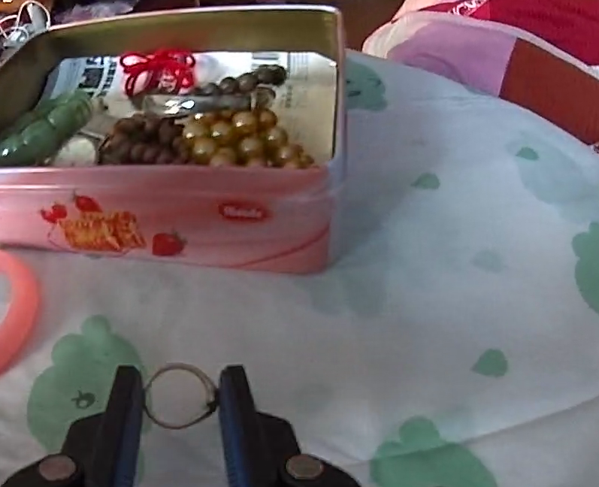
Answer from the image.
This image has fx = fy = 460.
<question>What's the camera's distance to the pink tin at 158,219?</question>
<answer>15.9 cm</answer>
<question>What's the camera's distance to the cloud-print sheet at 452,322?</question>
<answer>15.4 cm</answer>
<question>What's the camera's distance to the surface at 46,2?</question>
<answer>96.3 cm</answer>
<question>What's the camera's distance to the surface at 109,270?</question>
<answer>17.3 cm</answer>
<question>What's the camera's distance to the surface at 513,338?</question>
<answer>14.7 cm</answer>
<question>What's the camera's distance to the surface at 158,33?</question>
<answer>25.3 cm</answer>
